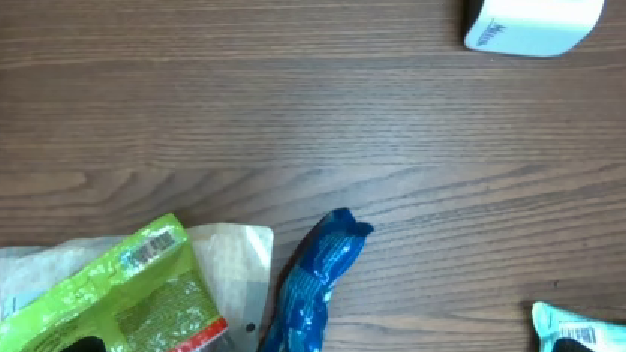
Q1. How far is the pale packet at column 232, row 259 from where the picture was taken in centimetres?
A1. 37.4

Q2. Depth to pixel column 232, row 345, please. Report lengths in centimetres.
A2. 33.3

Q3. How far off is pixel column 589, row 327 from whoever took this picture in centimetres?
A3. 38.3

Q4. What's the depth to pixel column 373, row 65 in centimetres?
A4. 41.0

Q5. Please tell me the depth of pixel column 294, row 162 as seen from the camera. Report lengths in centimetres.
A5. 39.9

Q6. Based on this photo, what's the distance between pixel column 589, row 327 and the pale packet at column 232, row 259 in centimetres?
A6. 29.1

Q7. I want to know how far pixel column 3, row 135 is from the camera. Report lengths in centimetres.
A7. 39.2

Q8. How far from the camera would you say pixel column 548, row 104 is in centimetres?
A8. 41.3

